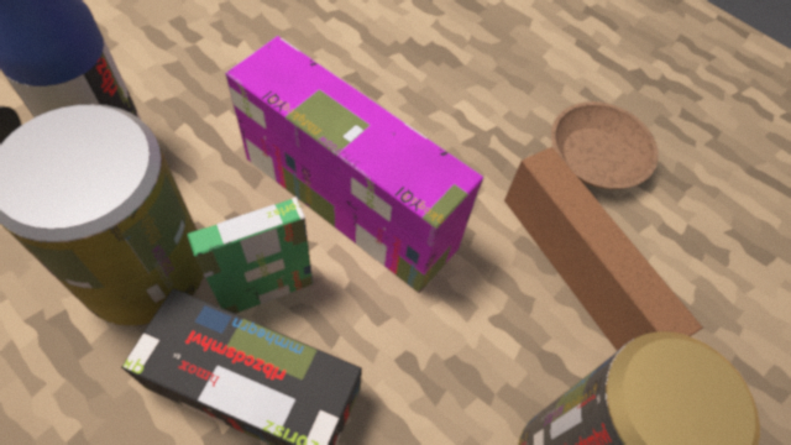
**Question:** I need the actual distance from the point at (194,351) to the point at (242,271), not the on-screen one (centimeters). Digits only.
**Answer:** 4.6

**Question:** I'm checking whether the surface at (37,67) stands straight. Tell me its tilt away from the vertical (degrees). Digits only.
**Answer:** 1

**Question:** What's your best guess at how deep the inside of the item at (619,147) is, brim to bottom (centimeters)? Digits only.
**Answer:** 1.4

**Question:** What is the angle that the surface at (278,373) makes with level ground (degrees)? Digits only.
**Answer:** 0

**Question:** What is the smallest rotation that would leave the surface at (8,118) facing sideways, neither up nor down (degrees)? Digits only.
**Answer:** 0

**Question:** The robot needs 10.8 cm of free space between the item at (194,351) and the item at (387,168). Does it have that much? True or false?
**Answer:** false

